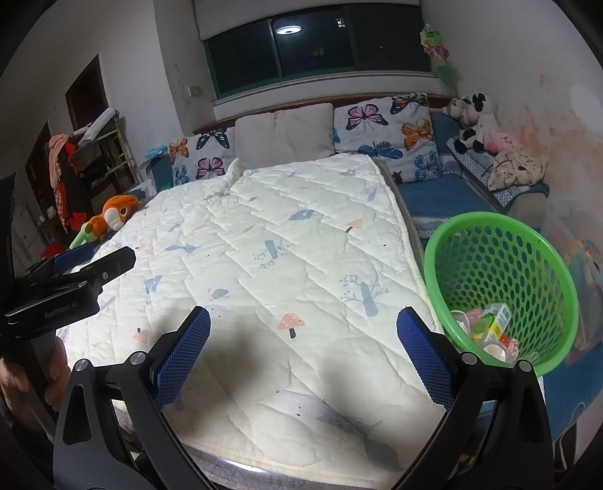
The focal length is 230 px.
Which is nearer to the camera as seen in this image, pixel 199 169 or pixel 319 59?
pixel 199 169

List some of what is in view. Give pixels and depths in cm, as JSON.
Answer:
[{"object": "white quilt", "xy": [301, 234], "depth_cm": 36.0}, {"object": "green perforated basket", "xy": [501, 271], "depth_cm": 31.3}]

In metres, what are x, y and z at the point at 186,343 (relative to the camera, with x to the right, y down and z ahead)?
(-0.050, 0.043, 0.085)

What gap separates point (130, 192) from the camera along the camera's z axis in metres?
1.528

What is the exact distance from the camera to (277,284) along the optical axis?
285 millimetres

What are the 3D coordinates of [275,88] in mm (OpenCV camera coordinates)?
(-239, -1352, 1692)

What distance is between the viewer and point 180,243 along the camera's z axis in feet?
1.361

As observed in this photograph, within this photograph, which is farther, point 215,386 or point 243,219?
point 243,219

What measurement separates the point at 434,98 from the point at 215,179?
1334 millimetres

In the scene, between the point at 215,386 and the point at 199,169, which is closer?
the point at 215,386

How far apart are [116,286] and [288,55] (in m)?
2.166

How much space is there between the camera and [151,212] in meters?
0.609

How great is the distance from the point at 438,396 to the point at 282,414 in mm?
148

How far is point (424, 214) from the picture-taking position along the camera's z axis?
0.858m

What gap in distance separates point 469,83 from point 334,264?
5.287 feet

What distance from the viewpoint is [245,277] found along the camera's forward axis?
305mm

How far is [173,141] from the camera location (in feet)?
4.156

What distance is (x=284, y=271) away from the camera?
301 mm
